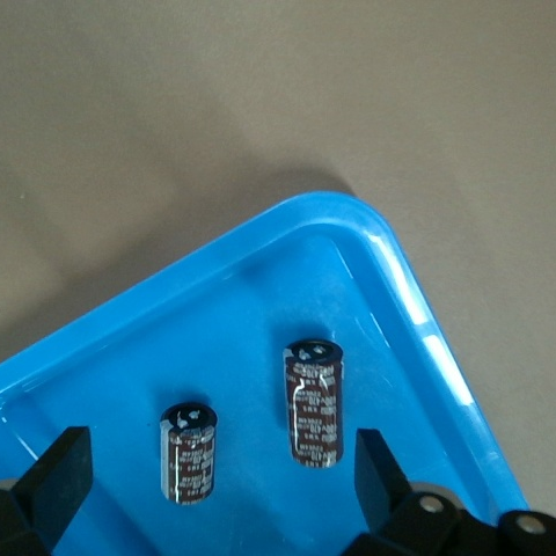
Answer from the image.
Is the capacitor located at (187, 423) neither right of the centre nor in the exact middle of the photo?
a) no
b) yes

b)

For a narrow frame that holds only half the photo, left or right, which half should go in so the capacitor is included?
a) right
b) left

b)

